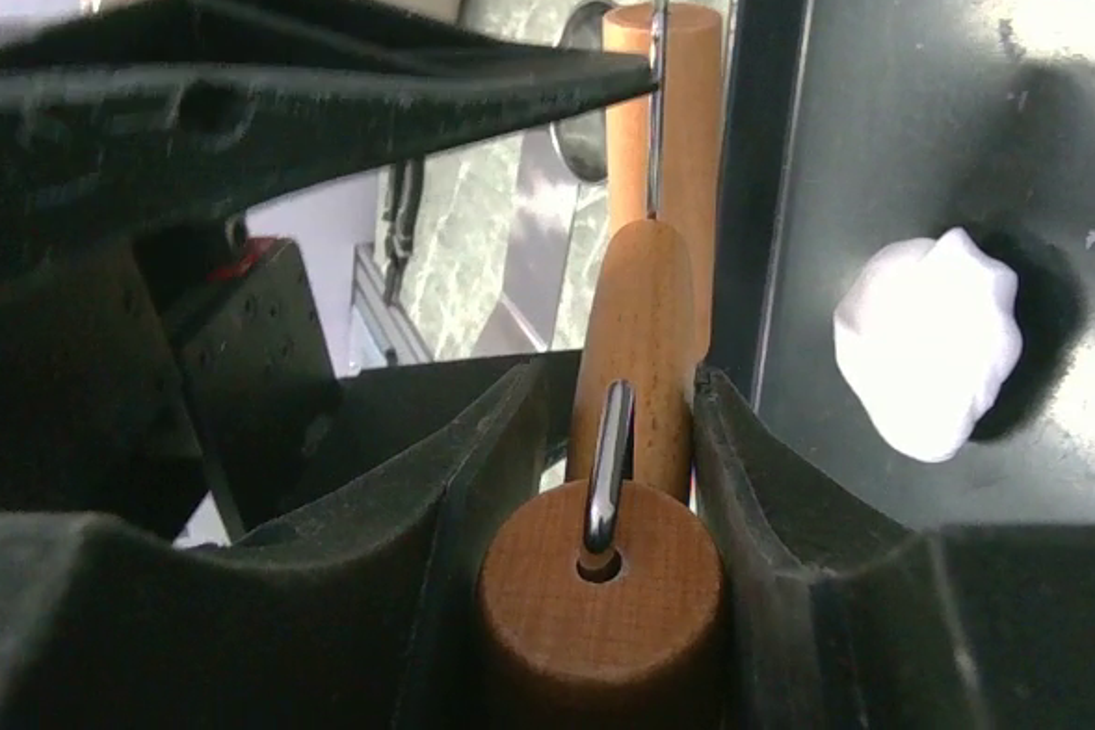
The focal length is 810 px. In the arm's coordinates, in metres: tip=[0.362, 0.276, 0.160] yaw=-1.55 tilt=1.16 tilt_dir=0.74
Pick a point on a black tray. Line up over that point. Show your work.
Black tray: at (1079, 38)
Where the gripper would land: (617, 381)
Error right in the image ≈ 0.004 m
Error up in the image ≈ 0.077 m
Image right, in the arm's axes = (cos(yaw), sin(yaw)) = (cos(-1.55), sin(-1.55)) = (0.021, -1.000)
Image up, in the arm's axes = (-sin(yaw), cos(yaw)) = (1.000, 0.021)
Move = error right × image right + error up × image up = 0.004 × (0.021, -1.000) + 0.077 × (1.000, 0.021) = (0.077, -0.002) m
Target = tip + move = (0.362, 0.276) + (0.077, -0.002) = (0.439, 0.274) m
Distance to move = √(0.077² + (-0.002)²) = 0.077 m
Lined up to begin with (within 0.02 m)? 0.077 ≥ 0.02, so no
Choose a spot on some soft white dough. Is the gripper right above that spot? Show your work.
Soft white dough: at (926, 335)
Where the gripper would land: (617, 381)
Error right in the image ≈ -0.025 m, after correcting for the viewing angle (in raw pixels, the point is right of the landing spot)
Error up in the image ≈ -0.006 m, after correcting for the viewing angle (in raw pixels, the point is above the landing spot)
Image right, in the arm's axes = (cos(yaw), sin(yaw)) = (cos(-1.55), sin(-1.55)) = (0.021, -1.000)
Image up, in the arm's axes = (-sin(yaw), cos(yaw)) = (1.000, 0.021)
Move = error right × image right + error up × image up = -0.025 × (0.021, -1.000) + (-0.006) × (1.000, 0.021) = (-0.007, 0.025) m
Target = tip + move = (0.362, 0.276) + (-0.007, 0.025) = (0.355, 0.301) m
Distance to move = √((-0.007)² + 0.025²) = 0.026 m
Lined up (within 0.02 m)? 0.026 ≥ 0.02, so no
